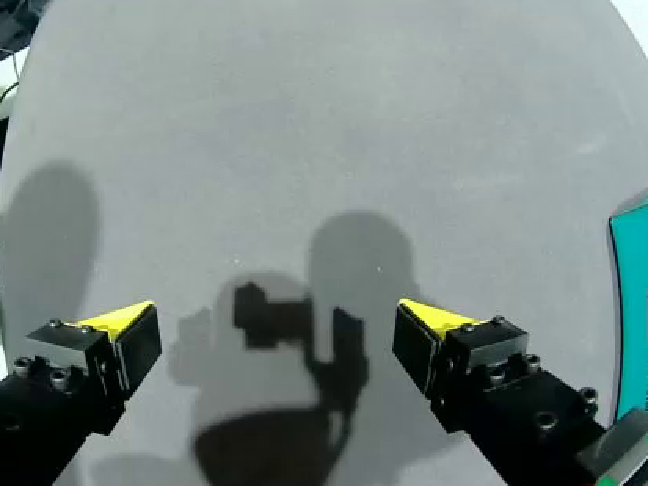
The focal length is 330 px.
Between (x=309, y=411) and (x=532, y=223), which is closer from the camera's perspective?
(x=309, y=411)

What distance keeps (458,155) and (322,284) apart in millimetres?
149

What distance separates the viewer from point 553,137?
260 millimetres

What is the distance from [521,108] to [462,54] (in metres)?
0.08

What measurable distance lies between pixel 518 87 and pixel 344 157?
0.663 feet

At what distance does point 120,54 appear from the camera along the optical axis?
0.803ft

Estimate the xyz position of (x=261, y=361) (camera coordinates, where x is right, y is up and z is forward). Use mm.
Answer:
(-41, -84, 221)

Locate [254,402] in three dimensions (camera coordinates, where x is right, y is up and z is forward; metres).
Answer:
(-0.045, -0.116, 0.217)

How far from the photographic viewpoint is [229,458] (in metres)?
0.21

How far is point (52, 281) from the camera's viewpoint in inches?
8.42

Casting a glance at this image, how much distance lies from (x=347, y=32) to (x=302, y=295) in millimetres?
232

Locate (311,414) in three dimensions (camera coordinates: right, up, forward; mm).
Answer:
(-5, -125, 218)

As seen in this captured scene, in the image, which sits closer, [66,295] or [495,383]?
[495,383]

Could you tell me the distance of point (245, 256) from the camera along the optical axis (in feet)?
0.75

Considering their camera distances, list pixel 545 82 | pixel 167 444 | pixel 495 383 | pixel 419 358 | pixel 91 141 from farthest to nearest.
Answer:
1. pixel 545 82
2. pixel 91 141
3. pixel 167 444
4. pixel 419 358
5. pixel 495 383

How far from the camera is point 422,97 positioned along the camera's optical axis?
0.26 metres

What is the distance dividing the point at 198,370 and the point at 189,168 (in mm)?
154

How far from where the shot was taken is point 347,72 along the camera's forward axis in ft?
0.83

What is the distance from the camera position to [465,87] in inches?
10.22

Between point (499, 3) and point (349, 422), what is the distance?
0.45 m

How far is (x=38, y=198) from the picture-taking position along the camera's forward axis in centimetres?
22.1

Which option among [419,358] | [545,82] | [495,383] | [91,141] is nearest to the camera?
[495,383]
